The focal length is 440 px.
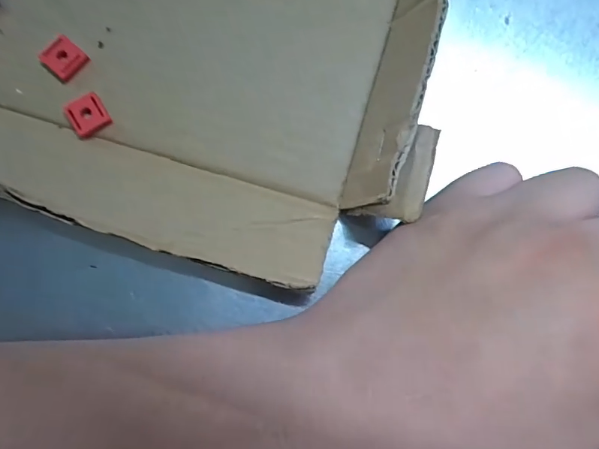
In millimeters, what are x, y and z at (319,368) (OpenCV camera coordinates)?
(5, 37, 111)

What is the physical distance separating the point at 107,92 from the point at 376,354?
5.37 inches

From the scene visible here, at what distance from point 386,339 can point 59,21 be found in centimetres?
16.8

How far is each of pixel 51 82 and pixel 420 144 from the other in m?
0.14

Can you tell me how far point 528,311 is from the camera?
105 mm

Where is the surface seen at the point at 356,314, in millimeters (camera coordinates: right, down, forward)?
(16, 24, 119)

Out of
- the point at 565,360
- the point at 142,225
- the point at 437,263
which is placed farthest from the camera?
the point at 142,225

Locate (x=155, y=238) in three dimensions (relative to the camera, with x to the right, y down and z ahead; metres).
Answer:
(-0.051, 0.005, 0.155)

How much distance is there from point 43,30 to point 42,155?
0.05 meters

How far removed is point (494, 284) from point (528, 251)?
1.4 centimetres

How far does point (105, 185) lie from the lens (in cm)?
16.3

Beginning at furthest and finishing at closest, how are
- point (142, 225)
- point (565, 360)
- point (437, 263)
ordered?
point (142, 225)
point (437, 263)
point (565, 360)

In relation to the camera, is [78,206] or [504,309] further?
[78,206]

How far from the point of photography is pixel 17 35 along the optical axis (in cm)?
17.0

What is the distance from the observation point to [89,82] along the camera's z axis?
0.552 ft

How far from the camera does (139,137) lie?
168 mm

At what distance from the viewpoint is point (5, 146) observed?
0.542 feet

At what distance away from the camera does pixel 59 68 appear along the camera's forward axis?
16.6 cm

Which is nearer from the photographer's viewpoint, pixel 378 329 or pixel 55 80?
pixel 378 329

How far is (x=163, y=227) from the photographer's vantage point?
0.521ft

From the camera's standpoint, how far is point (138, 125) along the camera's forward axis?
0.17 metres

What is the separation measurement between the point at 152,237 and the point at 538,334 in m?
0.12

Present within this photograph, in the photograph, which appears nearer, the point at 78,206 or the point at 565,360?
the point at 565,360
